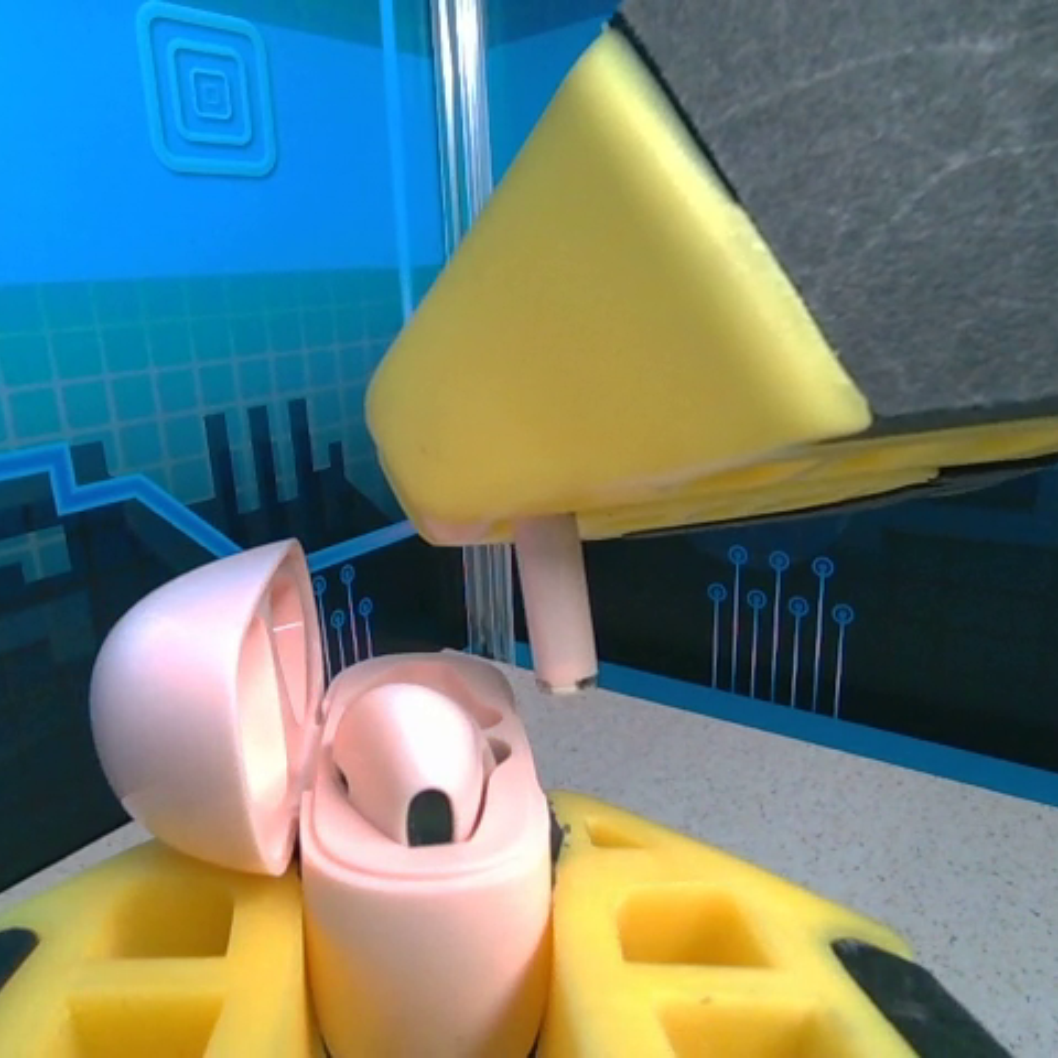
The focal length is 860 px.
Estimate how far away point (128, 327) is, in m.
0.621
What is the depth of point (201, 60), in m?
0.640
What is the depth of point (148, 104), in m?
0.613
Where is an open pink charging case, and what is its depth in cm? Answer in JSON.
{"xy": [424, 937], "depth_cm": 6.0}
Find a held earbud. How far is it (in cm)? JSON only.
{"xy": [558, 607], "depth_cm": 8.1}
